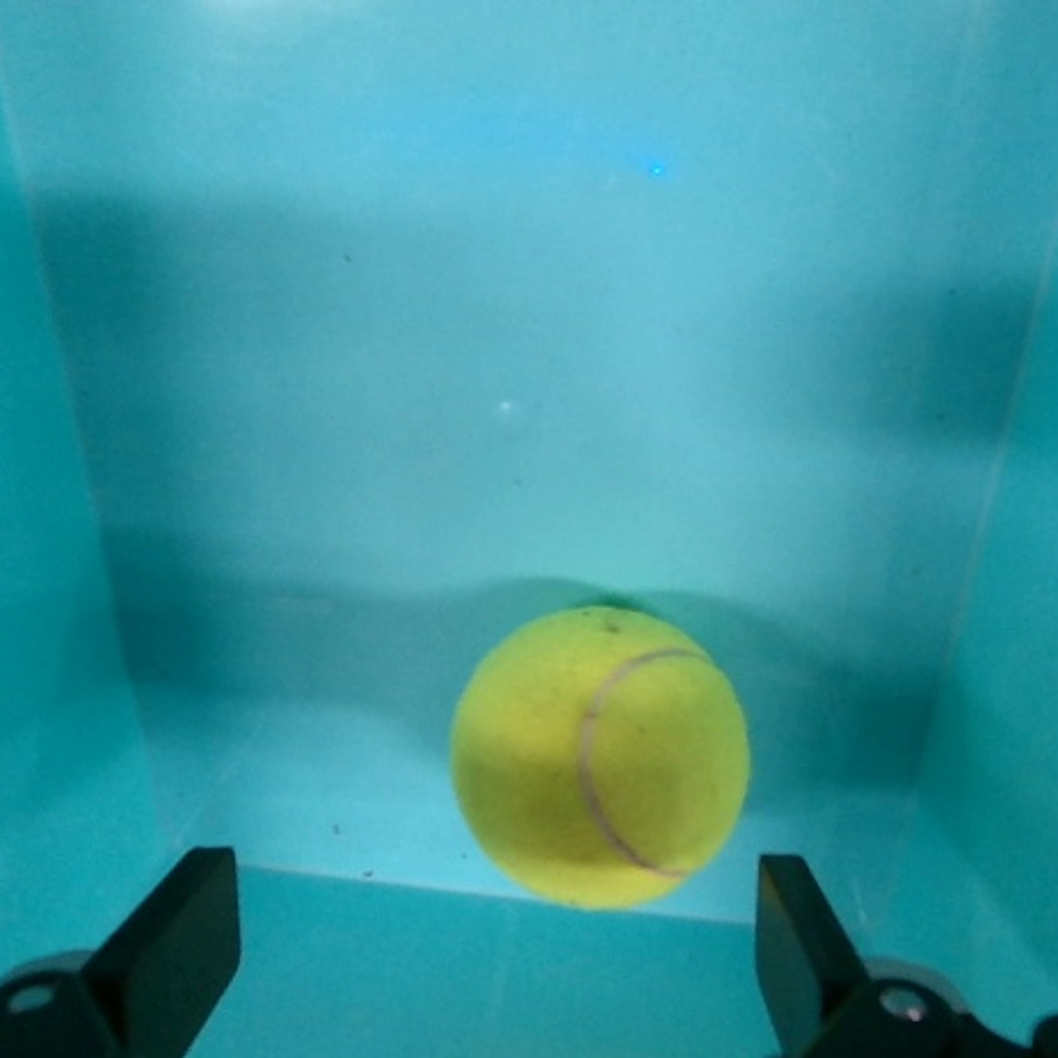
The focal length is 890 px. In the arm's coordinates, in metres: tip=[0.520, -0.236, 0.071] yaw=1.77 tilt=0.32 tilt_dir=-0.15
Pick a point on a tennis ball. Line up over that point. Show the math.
Tennis ball: at (599, 755)
Where the gripper would land: (514, 829)
Gap right in the picture ≈ 0.016 m
Gap up in the picture ≈ 0.019 m
Picture right, in the arm's axes = (cos(yaw), sin(yaw)) = (cos(1.77), sin(1.77)) = (-0.198, 0.980)
Picture up, in the arm's axes = (-sin(yaw), cos(yaw)) = (-0.980, -0.198)
Move = gap right · picture right + gap up · picture up = 0.016 · (-0.198, 0.980) + 0.019 · (-0.980, -0.198) = (-0.022, 0.012) m
New position = tip + move = (0.520, -0.236) + (-0.022, 0.012) = (0.498, -0.224) m
Length of the move = √((-0.022)² + 0.012²) = 0.025 m
Lined up already (within 0.02 m)? 0.025 ≥ 0.02, so no
